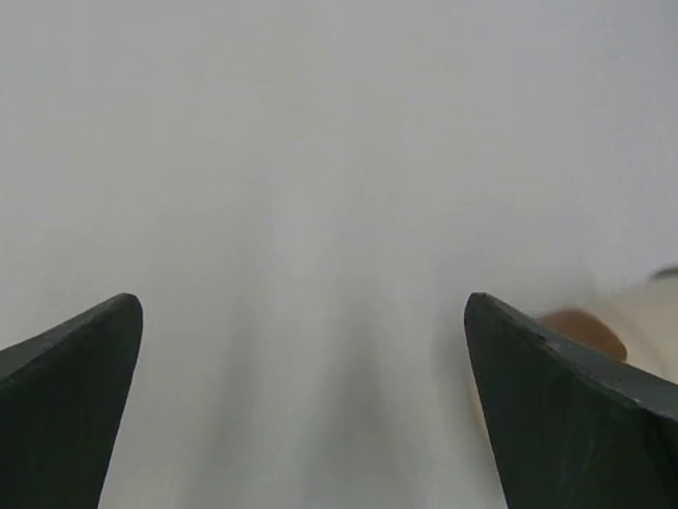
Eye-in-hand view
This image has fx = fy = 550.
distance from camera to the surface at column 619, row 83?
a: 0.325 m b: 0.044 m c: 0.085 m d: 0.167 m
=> a
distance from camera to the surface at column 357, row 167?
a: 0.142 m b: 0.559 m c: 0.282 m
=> c
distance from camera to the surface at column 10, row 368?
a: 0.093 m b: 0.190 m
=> a
